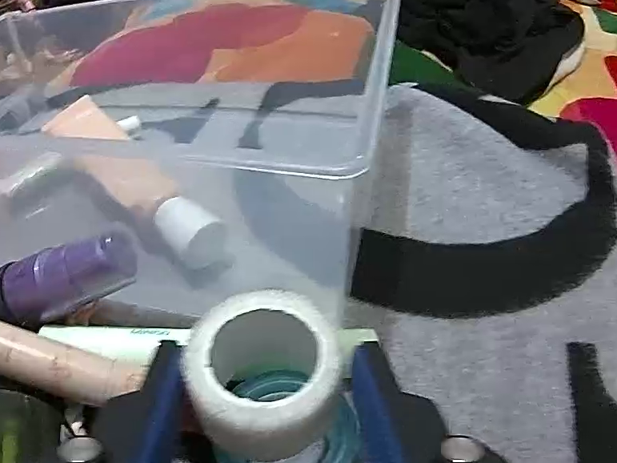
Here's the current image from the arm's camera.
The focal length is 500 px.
One person says the white tape roll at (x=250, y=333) is left of the beige tube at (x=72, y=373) in the camera view; another says right. Which word did the mistaken person use: right or left?
left
Picture this frame reflected across its horizontal center line. On which side of the beige tube, left or right, does the white tape roll land?
right
